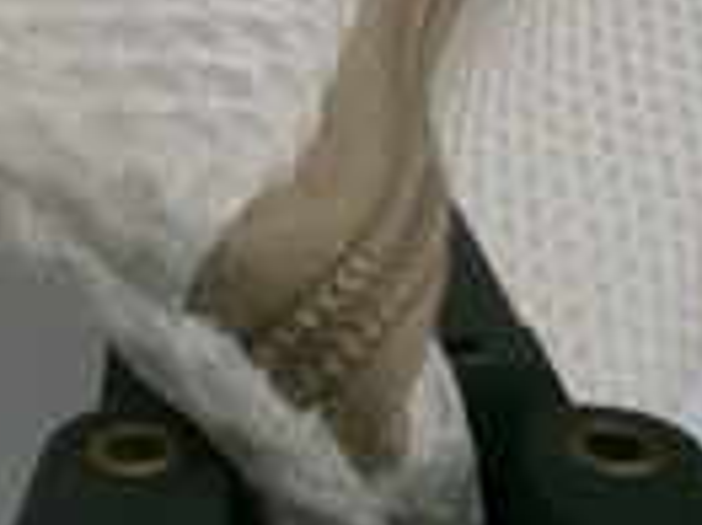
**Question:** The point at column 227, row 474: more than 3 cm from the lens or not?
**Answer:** Yes.

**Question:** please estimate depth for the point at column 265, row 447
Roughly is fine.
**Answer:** 7 cm.

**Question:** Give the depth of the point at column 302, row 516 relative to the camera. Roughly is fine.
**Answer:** 7 cm.

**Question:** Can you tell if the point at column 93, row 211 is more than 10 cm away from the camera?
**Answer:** No.

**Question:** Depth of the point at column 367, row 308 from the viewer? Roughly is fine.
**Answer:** 8 cm.

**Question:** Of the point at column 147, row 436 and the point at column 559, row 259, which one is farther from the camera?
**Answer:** The point at column 559, row 259.

